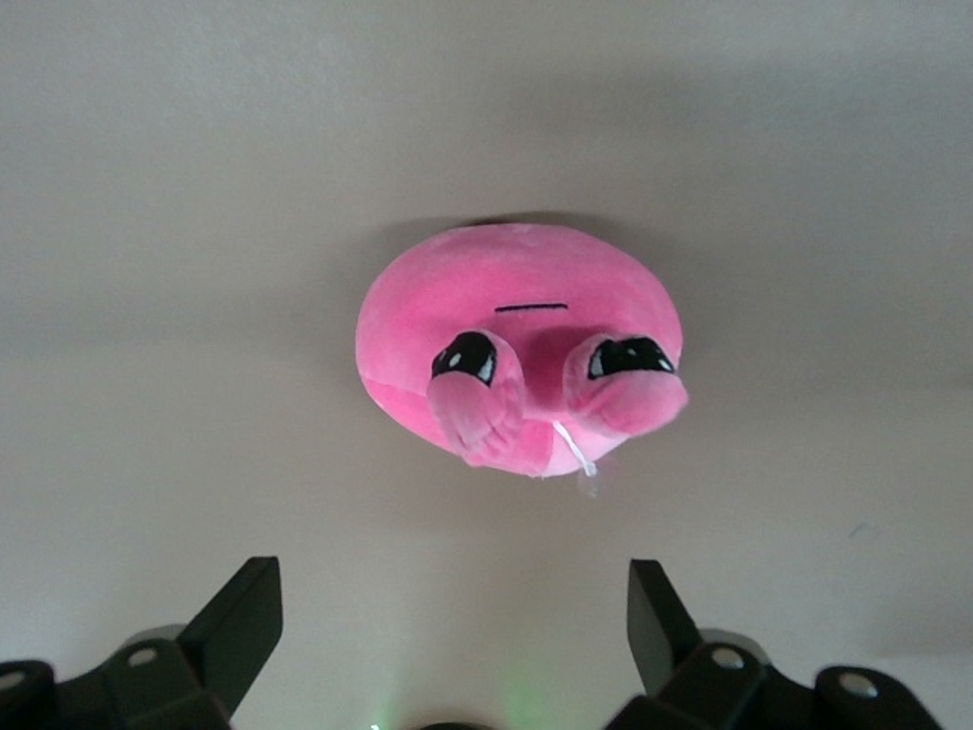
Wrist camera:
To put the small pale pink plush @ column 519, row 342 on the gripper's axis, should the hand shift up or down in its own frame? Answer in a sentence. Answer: In the gripper frame, the vertical direction toward the small pale pink plush @ column 519, row 342 is up.
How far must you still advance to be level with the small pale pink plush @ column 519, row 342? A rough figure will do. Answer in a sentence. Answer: The gripper's remaining advance to be level with the small pale pink plush @ column 519, row 342 is 0.12 m.
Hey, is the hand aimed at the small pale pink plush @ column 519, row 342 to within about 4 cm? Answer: No
